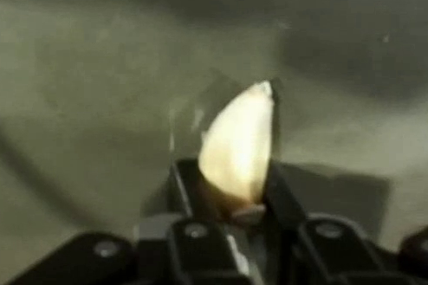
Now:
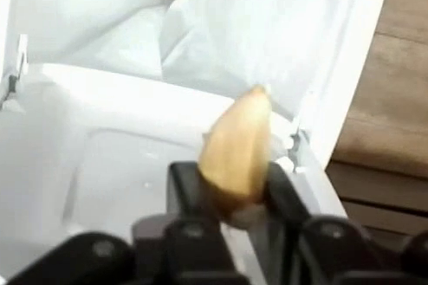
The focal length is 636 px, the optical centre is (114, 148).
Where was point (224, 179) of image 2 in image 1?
moved
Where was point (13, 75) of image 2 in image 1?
out of view
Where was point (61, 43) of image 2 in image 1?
out of view
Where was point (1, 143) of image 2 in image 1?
out of view
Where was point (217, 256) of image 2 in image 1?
on the gripper
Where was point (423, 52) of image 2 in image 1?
out of view
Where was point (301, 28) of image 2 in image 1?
out of view
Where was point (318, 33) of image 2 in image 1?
out of view
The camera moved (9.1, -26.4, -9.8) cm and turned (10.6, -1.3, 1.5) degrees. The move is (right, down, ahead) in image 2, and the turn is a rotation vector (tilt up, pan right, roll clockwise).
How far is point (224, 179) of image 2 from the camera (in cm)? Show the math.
In image 1: it moved, so can't triangulate
Estimated depth ≈ 15.5 cm
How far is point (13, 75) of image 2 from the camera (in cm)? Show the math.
In image 1: out of view, so can't triangulate
Estimated depth ≈ 56.6 cm
